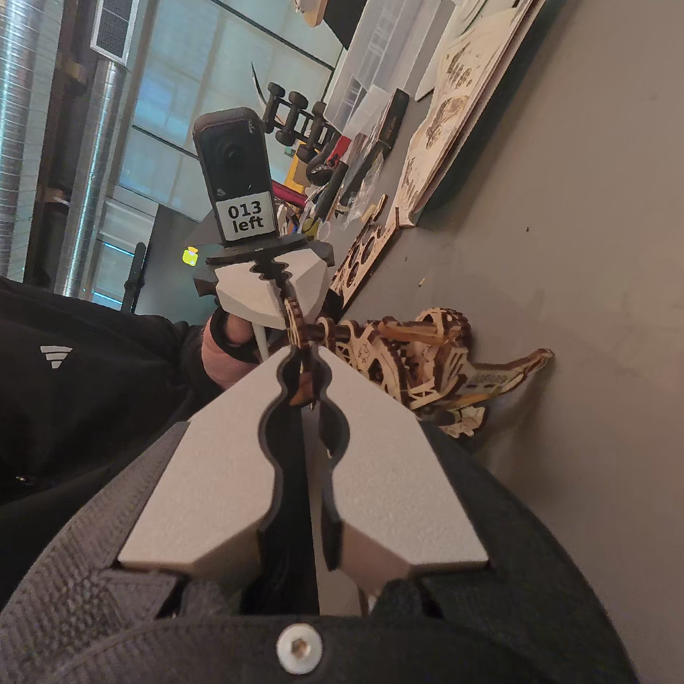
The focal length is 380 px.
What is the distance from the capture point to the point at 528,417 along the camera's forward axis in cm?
14.9

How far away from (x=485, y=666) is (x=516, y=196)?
227mm

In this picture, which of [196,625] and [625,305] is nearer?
[196,625]

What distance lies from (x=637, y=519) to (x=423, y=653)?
8.7 cm

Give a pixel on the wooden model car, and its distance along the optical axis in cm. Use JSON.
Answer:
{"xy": [417, 364], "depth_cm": 15.8}

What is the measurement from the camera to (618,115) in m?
0.18

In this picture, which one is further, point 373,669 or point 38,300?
point 38,300

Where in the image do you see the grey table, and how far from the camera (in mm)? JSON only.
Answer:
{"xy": [637, 275], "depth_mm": 137}

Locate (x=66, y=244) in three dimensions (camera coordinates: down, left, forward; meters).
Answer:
(-1.081, 3.170, 4.203)

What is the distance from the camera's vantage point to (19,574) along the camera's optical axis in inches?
7.80

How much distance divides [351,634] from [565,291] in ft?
0.51

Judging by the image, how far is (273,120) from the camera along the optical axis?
1.45 meters

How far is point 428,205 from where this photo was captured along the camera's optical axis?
1.148 feet

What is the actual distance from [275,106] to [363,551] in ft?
5.29

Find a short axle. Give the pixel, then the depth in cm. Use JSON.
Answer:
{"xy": [314, 327], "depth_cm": 16.0}

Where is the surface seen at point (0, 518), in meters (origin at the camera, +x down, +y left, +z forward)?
(0.112, 0.216, 0.208)

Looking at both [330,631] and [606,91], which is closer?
[330,631]

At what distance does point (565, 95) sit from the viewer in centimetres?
22.7

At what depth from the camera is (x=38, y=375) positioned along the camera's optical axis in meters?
0.29

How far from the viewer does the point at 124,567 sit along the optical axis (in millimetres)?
55
